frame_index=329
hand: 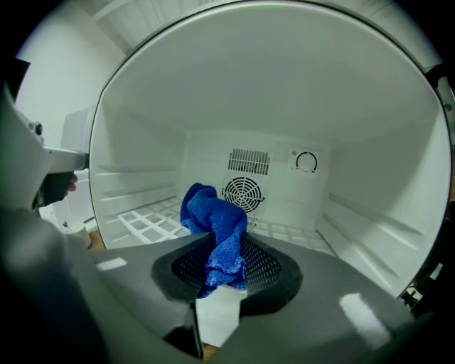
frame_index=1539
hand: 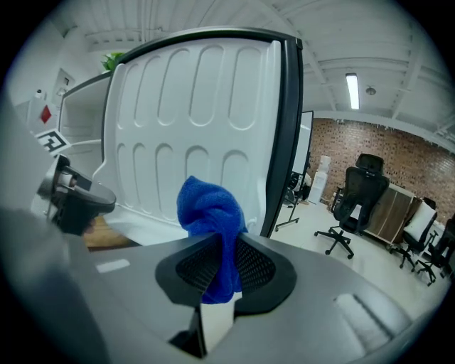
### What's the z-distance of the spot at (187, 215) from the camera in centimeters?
10.3 centimetres

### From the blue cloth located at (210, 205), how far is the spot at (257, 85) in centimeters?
16.1 centimetres

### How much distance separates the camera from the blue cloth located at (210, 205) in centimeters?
10.2 centimetres

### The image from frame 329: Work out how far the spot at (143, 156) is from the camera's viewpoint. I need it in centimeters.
16.9 centimetres

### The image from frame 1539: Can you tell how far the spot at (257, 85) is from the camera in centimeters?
11.4 centimetres

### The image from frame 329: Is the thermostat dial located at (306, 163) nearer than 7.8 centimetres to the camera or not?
no

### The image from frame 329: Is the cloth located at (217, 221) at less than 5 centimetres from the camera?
no

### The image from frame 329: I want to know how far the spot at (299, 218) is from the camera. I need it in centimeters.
20.1 centimetres

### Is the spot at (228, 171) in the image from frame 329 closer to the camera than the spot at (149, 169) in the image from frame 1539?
no

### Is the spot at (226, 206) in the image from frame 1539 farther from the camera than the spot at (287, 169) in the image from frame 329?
no

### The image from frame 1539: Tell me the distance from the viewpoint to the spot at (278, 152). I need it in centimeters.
12.4 centimetres

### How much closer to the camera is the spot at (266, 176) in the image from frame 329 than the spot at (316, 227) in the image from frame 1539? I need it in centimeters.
134.7 centimetres

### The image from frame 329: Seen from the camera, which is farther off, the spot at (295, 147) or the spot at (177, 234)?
the spot at (295, 147)

